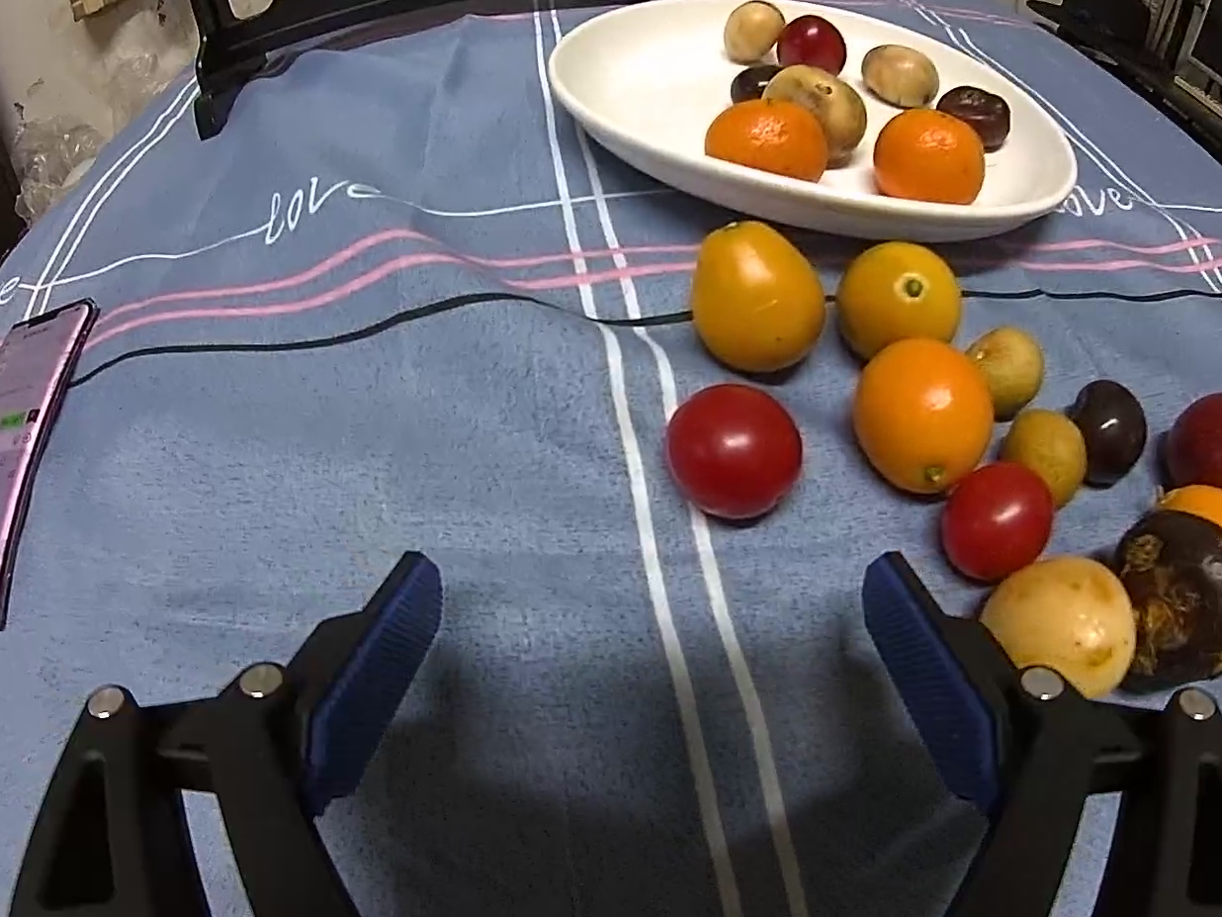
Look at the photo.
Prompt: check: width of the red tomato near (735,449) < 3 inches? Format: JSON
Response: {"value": true}

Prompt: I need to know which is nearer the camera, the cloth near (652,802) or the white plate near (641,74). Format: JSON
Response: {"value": "cloth"}

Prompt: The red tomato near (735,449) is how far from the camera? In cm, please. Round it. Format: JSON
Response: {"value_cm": 13}

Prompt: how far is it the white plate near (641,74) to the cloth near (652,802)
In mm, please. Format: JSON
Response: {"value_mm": 310}

